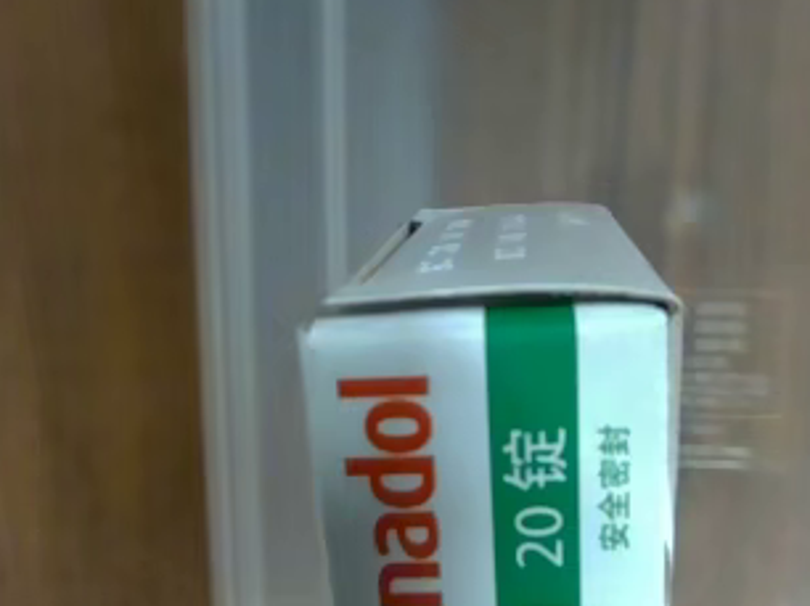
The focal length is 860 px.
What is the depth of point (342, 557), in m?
0.058
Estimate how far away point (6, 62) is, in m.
0.203
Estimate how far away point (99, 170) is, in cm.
20.5
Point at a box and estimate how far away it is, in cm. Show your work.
Pixel: (485, 519)
Opposite edges: (321, 519), (673, 519)
Apparent size = 673 − 321 = 352 px
Real size ≈ 2.3 cm
Distance from the camera = focal length × real size ÷ apparent size = 860 × 2.3 ÷ 352 = 5.6 cm
